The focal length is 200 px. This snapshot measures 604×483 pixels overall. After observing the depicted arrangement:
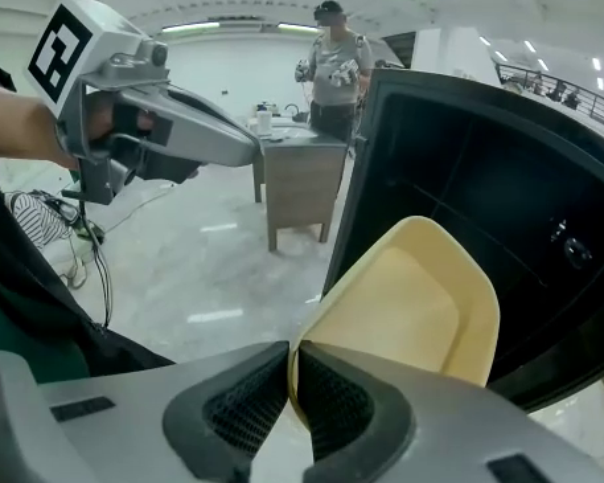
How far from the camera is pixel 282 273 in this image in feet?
4.29

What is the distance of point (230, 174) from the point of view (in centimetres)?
252.1

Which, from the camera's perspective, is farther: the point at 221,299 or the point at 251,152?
the point at 221,299

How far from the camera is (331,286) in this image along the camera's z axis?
526 millimetres

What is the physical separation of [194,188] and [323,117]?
165.0 centimetres

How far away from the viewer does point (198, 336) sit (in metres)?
0.92

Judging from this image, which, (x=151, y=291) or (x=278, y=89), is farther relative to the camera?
(x=278, y=89)

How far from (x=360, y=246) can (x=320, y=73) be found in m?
1.50

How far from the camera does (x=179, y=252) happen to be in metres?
1.37

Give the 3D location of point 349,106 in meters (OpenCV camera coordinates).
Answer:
(0.385, -1.075, 1.407)

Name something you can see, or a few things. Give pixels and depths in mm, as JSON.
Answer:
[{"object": "container", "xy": [411, 297], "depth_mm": 157}]

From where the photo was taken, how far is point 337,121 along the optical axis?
4.919 feet

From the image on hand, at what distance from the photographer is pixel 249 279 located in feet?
4.08

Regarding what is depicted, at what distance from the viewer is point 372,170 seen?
1.038 feet

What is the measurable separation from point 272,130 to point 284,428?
1.65m

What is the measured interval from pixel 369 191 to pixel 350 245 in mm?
129

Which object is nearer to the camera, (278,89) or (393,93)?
(393,93)

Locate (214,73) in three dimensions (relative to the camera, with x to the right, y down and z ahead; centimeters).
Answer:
(-212.7, -420.8, 387.1)
